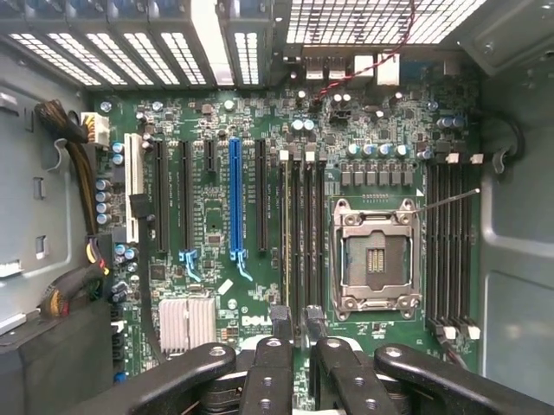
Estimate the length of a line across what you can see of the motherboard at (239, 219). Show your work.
Physical span ≈ 32.0 cm
Edges: (99, 222), (478, 215)
Apparent span = √((478 − 99)² + (222 − 215)²) = 379 px
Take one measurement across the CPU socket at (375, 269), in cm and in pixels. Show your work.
Physical span ≈ 8.5 cm
Edges: (374, 210), (376, 311)
Apparent span = √((376 − 374)² + (311 − 210)²) = 101 px
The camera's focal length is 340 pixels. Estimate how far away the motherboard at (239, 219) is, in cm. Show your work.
Depth = focal length × physical span ÷ apparent span = 340 × 32.0 ÷ 379 = 28.7 cm
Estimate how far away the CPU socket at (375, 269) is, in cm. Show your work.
Depth = focal length × physical span ÷ apparent span = 340 × 8.5 ÷ 101 = 28.6 cm
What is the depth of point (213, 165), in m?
0.275
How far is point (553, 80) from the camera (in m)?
0.220
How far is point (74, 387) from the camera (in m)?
0.211
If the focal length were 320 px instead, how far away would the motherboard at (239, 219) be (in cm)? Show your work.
Depth = focal length × physical span ÷ apparent span = 320 × 32.0 ÷ 379 = 27.0 cm
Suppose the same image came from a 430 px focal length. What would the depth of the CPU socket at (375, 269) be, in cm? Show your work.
Depth = focal length × physical span ÷ apparent span = 430 × 8.5 ÷ 101 = 36.2 cm
